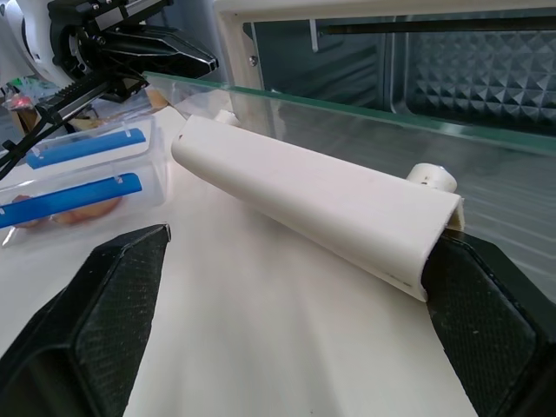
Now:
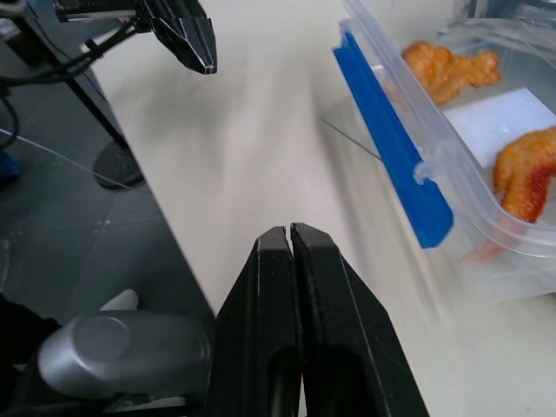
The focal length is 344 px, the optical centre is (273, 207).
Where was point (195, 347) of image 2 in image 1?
out of view
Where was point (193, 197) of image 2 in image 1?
out of view
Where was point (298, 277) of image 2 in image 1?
on the gripper
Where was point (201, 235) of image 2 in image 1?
out of view
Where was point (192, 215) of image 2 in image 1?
out of view
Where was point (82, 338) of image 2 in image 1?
out of view
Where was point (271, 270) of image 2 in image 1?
on the gripper
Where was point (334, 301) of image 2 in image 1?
on the gripper
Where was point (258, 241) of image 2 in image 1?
on the gripper
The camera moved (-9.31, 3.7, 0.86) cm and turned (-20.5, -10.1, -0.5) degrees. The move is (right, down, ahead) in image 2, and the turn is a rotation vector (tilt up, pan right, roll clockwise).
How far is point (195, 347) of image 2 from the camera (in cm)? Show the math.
Same point in image 1: out of view, so can't triangulate
Depth ≈ 43.5 cm
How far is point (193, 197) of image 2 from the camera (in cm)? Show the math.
Same point in image 1: out of view, so can't triangulate
Depth ≈ 27.4 cm
